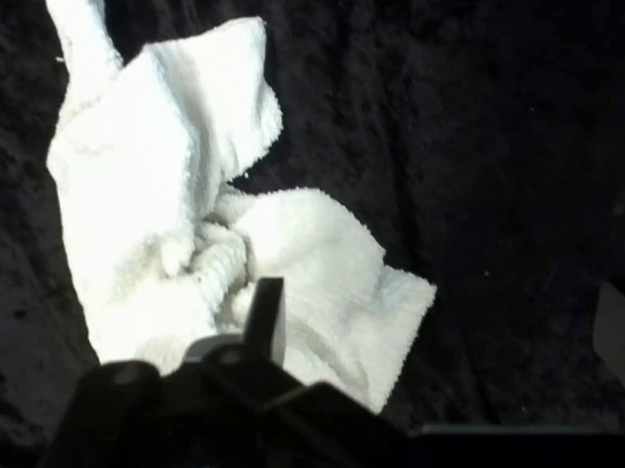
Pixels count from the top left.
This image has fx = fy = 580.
Looking through the camera, the point at (190,391) is about 0.11 m away.
The distance between the lens and the point at (210,191) is 0.28 m.
Seen from the camera, the point at (340,41) lies at a depth of 0.29 m.
The estimated depth of the point at (549,360) from the camera is 0.30 m.
The z-distance from the camera to the point at (445,105) is 0.29 m.
The camera is separated from the point at (231,239) by 0.28 m.
The estimated depth of the point at (281,141) from the camera is 0.30 m.
